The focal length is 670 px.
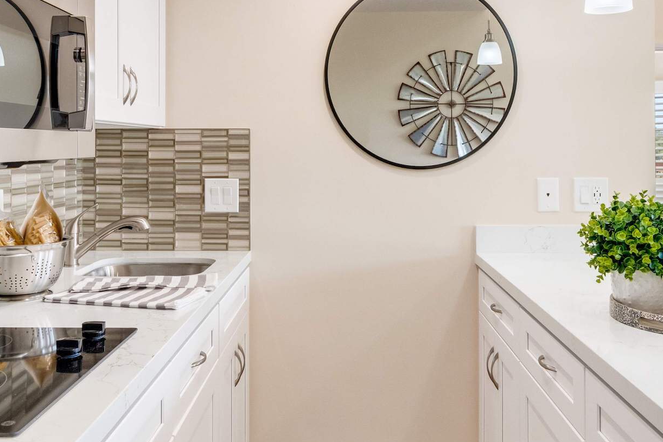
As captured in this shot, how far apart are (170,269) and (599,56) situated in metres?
1.80

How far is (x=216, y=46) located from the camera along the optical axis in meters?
2.55

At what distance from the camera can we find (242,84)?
2567 millimetres

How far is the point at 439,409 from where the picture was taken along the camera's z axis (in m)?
2.67

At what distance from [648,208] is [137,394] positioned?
1.20 meters

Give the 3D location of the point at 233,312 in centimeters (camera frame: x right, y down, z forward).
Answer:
(-32, 29, 224)

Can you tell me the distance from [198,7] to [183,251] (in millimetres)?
947

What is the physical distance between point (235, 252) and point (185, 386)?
106cm

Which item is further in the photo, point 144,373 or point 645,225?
point 645,225

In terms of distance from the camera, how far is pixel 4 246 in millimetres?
1682

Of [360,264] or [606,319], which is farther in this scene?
[360,264]

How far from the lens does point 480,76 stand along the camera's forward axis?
253 centimetres

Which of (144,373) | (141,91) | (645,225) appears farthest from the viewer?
(141,91)

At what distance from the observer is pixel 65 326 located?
4.88 ft

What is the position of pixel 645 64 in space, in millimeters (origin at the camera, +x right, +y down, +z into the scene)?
(1202, -604, 2525)

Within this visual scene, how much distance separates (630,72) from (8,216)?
225cm

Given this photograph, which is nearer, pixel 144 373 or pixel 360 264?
pixel 144 373

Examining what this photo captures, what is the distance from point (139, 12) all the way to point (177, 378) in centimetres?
131

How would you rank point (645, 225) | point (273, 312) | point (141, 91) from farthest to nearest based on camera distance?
point (273, 312)
point (141, 91)
point (645, 225)

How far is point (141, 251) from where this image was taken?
2.60m

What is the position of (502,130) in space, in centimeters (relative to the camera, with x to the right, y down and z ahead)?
(66, -35, 256)

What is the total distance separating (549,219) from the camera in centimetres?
260

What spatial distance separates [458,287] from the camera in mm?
2624
